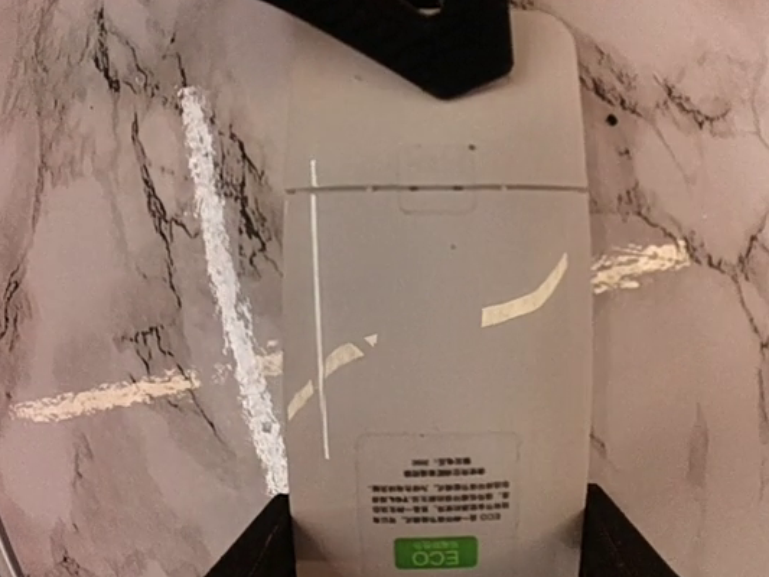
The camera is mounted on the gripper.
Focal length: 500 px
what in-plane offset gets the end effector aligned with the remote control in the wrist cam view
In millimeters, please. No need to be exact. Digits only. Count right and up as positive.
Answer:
[0, 39]
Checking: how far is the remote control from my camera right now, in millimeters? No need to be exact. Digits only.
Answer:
83
